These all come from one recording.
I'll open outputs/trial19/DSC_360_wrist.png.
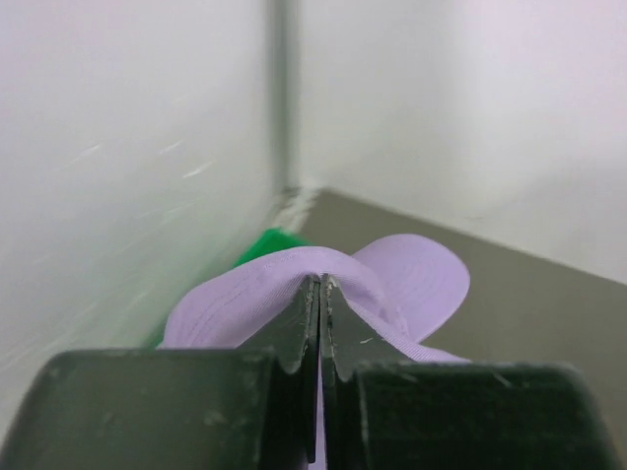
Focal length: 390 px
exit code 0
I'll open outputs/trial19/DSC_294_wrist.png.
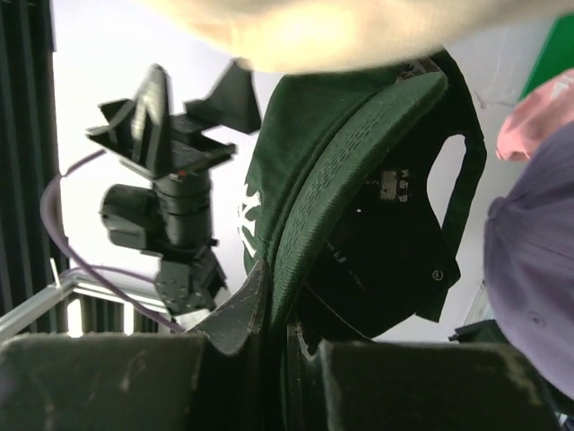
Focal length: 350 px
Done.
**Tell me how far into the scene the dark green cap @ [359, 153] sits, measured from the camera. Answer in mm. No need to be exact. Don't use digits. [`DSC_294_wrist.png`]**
One hundred two millimetres

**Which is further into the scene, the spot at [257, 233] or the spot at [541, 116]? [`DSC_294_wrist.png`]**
The spot at [541, 116]

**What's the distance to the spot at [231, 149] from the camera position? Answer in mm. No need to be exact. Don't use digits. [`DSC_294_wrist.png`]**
Three hundred fifty-six millimetres

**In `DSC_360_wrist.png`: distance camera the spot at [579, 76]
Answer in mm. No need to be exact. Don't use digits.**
Four hundred forty millimetres

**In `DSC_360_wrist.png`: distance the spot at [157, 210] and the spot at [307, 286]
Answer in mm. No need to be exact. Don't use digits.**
Three hundred fifty-one millimetres

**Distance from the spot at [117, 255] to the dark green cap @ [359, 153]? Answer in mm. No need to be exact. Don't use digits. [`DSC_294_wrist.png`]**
Eight hundred forty-five millimetres

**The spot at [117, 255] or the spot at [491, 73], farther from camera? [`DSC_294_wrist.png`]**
The spot at [117, 255]

